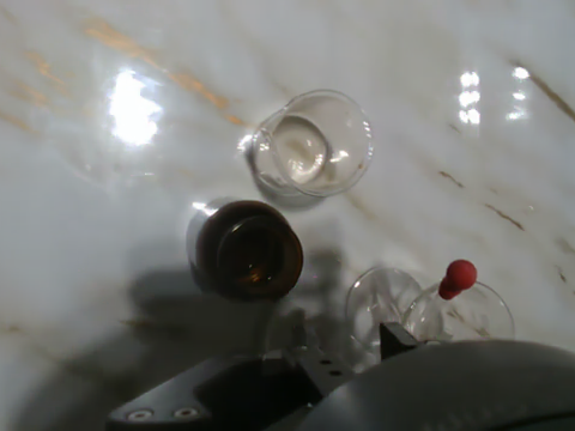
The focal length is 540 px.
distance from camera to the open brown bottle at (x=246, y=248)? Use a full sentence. Along the camera's viewing axis, the open brown bottle at (x=246, y=248) is 26.8 cm out.
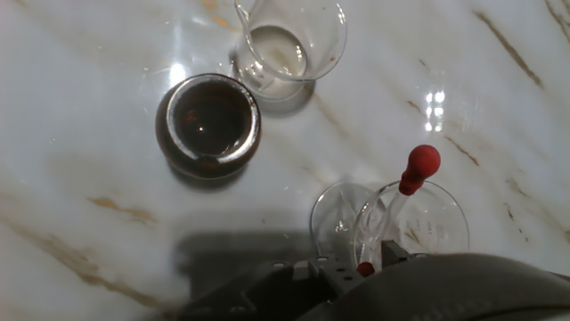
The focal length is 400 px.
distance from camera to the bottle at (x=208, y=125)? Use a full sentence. Along the camera's viewing axis, the bottle at (x=208, y=125) is 19.1 cm out.
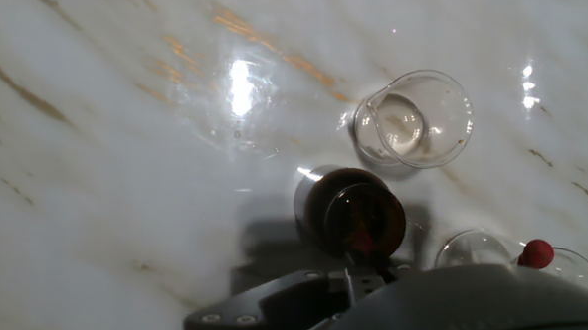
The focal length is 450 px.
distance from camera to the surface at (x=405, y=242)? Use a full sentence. Along the camera's viewing axis, the surface at (x=405, y=242) is 34.2 cm out.
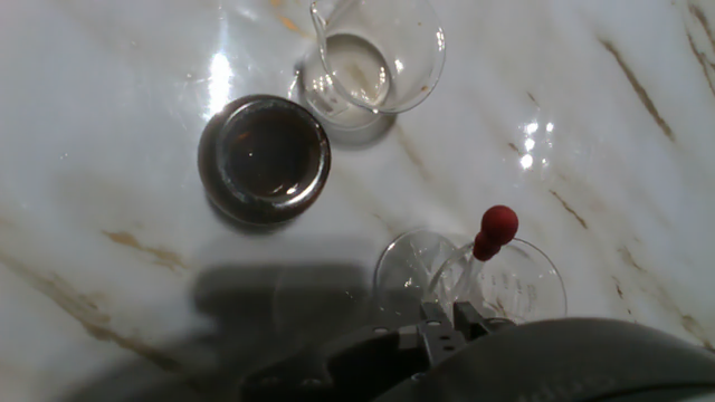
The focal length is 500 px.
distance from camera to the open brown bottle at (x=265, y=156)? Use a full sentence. Along the camera's viewing axis, the open brown bottle at (x=265, y=156) is 19.4 cm out.
